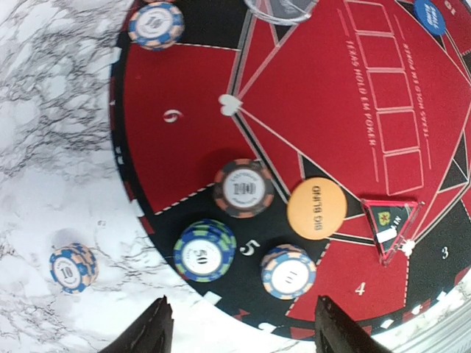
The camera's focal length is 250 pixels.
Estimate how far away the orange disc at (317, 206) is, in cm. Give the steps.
Physical span ~ 4.9 cm
Edge pixels: (317, 177), (317, 240)
Apparent span = 240 - 177 = 63 px
Depth = focal length * physical span / apparent span = 250 * 4.9 / 63 = 19.4 cm
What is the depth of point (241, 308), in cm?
19.1
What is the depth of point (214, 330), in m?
0.19
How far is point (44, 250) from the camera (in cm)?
18.1
